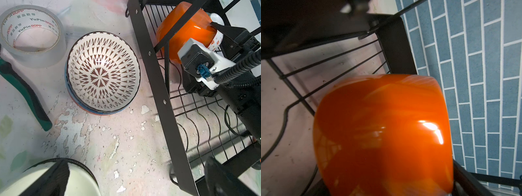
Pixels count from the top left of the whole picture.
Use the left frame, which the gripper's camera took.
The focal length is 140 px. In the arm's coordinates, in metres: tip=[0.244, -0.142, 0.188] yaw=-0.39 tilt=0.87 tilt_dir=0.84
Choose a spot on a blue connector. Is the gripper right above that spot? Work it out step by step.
Blue connector: pixel (203, 72)
Going straight down, the gripper lands at: (96, 147)
Gap right in the image ≈ 0.123 m
Gap up in the image ≈ 0.097 m
Image right, in the arm's axes = (cos(yaw), sin(yaw)) = (cos(-0.39), sin(-0.39)) = (0.925, -0.380)
Image up, in the arm's axes = (-sin(yaw), cos(yaw)) = (0.380, 0.925)
Move = gap right * image right + gap up * image up = 0.123 * (0.925, -0.380) + 0.097 * (0.380, 0.925) = (0.151, 0.043) m
Target = tip + move = (0.244, -0.142) + (0.151, 0.043) = (0.395, -0.099) m
Distance to move = sqrt(0.151^2 + 0.043^2) = 0.157 m
Lined up (within 0.02 m)? 0.157 >= 0.02, so no
